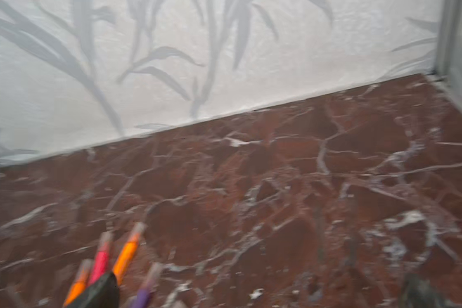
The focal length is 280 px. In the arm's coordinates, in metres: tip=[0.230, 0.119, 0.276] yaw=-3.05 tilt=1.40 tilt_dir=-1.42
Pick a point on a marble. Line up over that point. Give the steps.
Marble: at (299, 202)
Spot straight below the gripper: below the picture
Error right in the picture ≈ -0.006 m
Error up in the picture ≈ 0.244 m
Picture right, in the arm's axes = (cos(yaw), sin(yaw)) = (cos(-3.05), sin(-3.05)) = (-0.996, -0.091)
Picture up, in the arm's axes = (-sin(yaw), cos(yaw)) = (0.091, -0.996)
Move = error right * picture right + error up * picture up = -0.006 * (-0.996, -0.091) + 0.244 * (0.091, -0.996) = (0.028, -0.242) m
New position = tip + move = (0.230, 0.119) + (0.028, -0.242) = (0.258, -0.123) m
Length of the move = sqrt(0.028^2 + (-0.242)^2) = 0.244 m
Lined up before the move (within 0.02 m)? 0.244 >= 0.02, so no
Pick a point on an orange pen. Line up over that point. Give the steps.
Orange pen: at (129, 250)
Spot straight below the gripper: below the picture
Error right in the picture ≈ -0.280 m
Error up in the picture ≈ 0.198 m
Picture right, in the arm's axes = (cos(yaw), sin(yaw)) = (cos(-3.05), sin(-3.05)) = (-0.996, -0.091)
Picture up, in the arm's axes = (-sin(yaw), cos(yaw)) = (0.091, -0.996)
Move = error right * picture right + error up * picture up = -0.280 * (-0.996, -0.091) + 0.198 * (0.091, -0.996) = (0.297, -0.172) m
New position = tip + move = (0.230, 0.119) + (0.297, -0.172) = (0.527, -0.053) m
Length of the move = sqrt(0.297^2 + (-0.172)^2) = 0.343 m
Lined up before the move (within 0.02 m)? 0.343 >= 0.02, so no
